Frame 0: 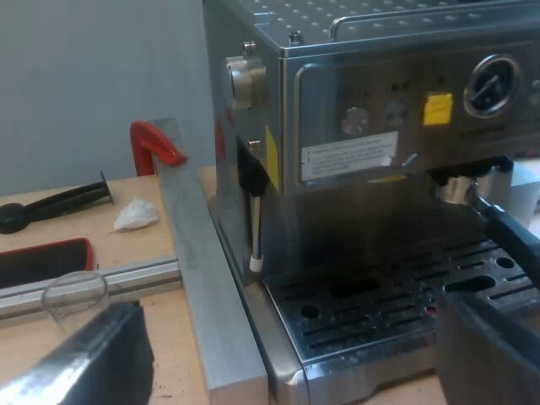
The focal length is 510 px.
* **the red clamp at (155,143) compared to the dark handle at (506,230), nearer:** the dark handle
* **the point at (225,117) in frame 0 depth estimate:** 49.5 centimetres
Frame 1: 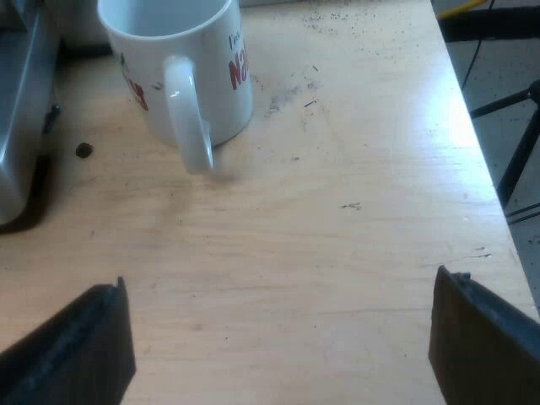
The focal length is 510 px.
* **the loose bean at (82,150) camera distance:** 36.8 centimetres
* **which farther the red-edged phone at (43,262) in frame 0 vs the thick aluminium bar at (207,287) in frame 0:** the red-edged phone
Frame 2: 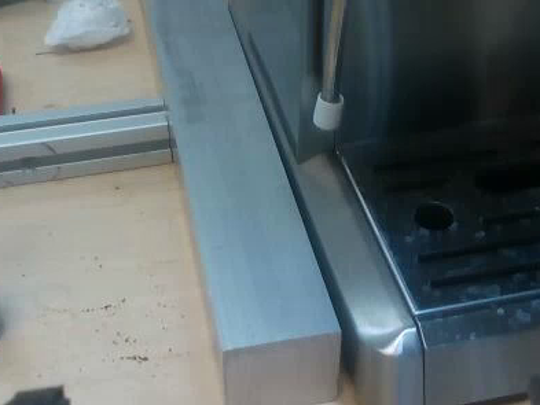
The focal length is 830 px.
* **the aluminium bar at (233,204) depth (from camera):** 39.7 centimetres
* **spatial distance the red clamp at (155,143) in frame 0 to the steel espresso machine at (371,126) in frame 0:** 47.2 centimetres
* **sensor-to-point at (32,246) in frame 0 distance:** 65.6 centimetres
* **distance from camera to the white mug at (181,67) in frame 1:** 28.8 centimetres
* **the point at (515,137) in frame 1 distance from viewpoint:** 125.0 centimetres
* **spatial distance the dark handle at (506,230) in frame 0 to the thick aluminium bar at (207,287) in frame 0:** 28.5 centimetres
